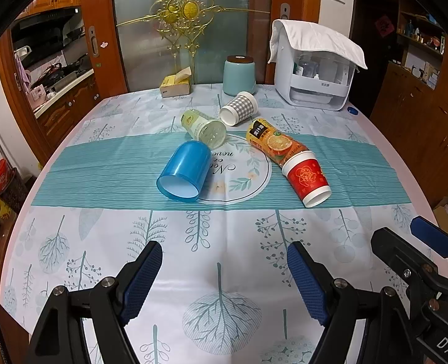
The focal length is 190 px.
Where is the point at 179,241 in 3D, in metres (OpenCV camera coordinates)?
(-0.065, 0.087, 0.264)

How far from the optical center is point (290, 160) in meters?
0.307

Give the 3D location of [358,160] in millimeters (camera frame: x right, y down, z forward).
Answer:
(347, -60, 400)

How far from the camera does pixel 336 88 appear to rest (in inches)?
19.52

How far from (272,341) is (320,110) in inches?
26.36

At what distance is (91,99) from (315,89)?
74.49 inches

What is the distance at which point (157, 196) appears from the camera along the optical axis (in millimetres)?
318

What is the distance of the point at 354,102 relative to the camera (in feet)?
6.187

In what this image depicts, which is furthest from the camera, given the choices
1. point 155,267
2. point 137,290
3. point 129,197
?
point 129,197

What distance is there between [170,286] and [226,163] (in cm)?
24.9

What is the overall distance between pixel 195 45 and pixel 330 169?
0.652 meters

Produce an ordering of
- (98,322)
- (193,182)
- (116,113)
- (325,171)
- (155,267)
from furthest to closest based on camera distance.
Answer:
(116,113)
(325,171)
(193,182)
(155,267)
(98,322)

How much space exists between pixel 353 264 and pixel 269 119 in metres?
0.413

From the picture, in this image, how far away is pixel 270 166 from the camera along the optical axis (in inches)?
14.67

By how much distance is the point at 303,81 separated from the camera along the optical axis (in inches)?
19.27

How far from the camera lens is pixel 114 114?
21.64 inches

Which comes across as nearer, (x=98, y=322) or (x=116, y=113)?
(x=98, y=322)

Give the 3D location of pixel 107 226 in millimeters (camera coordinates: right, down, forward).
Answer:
(-196, 74, 273)

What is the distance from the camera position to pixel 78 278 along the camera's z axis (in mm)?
206

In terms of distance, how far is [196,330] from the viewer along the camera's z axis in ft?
0.589

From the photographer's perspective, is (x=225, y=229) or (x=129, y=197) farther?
(x=129, y=197)

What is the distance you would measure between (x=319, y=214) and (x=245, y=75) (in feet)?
1.564

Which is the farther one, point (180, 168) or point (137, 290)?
point (180, 168)
